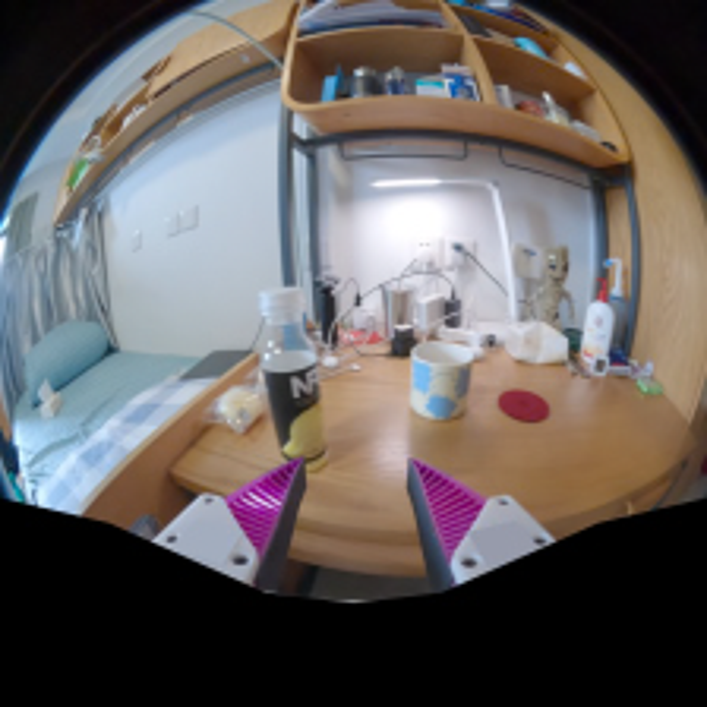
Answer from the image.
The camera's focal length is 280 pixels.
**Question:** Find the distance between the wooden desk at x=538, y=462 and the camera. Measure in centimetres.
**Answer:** 26.7 cm

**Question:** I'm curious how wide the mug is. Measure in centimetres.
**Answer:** 8.0 cm

